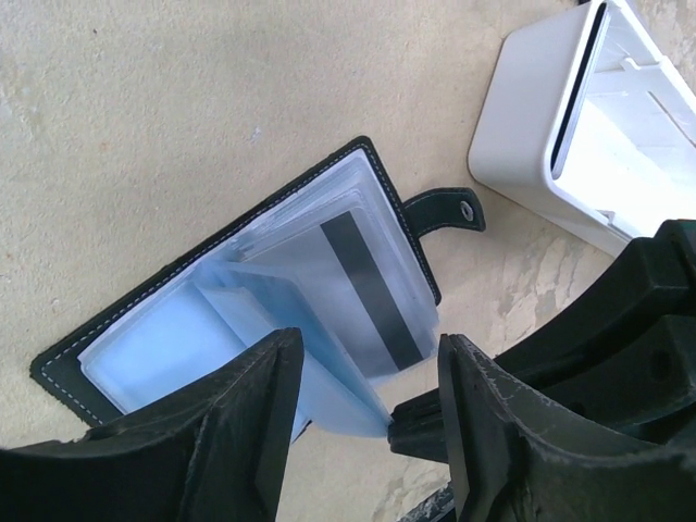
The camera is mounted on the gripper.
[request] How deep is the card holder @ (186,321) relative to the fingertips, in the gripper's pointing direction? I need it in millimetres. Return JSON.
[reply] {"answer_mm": 21}
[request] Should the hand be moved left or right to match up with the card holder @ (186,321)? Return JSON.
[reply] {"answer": "left"}
